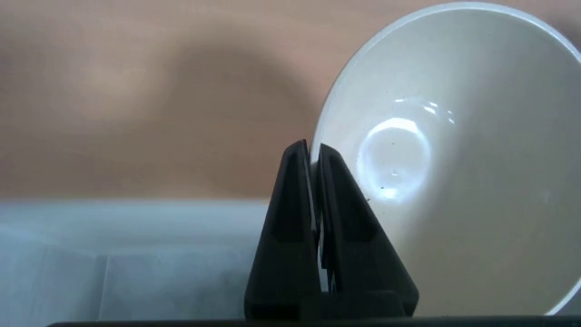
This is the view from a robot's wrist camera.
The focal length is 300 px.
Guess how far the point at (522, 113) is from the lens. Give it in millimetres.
roughly 140 millimetres

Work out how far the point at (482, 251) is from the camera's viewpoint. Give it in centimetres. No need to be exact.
roughly 14 centimetres

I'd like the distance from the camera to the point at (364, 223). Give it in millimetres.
roughly 78 millimetres

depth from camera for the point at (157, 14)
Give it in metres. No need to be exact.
roughly 0.22 metres

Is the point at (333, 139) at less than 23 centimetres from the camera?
yes

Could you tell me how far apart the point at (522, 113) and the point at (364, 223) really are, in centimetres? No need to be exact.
roughly 12 centimetres

